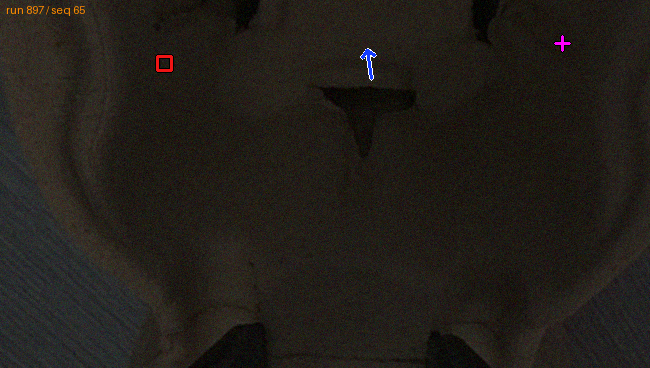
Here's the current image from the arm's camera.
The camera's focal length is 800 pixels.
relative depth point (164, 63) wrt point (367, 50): -25 millimetres
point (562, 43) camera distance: 123 millimetres
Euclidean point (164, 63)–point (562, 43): 64 millimetres
